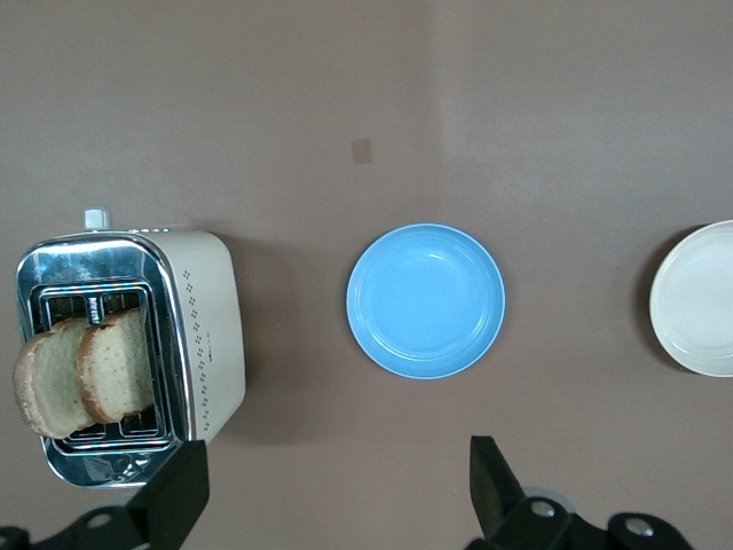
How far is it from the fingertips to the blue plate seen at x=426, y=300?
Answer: About 0.416 m
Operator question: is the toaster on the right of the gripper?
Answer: No
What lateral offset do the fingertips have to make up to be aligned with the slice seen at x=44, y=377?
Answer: 0.275 m to the left
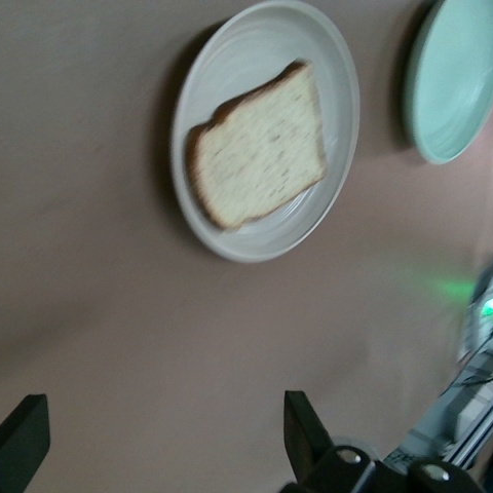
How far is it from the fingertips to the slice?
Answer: About 0.217 m
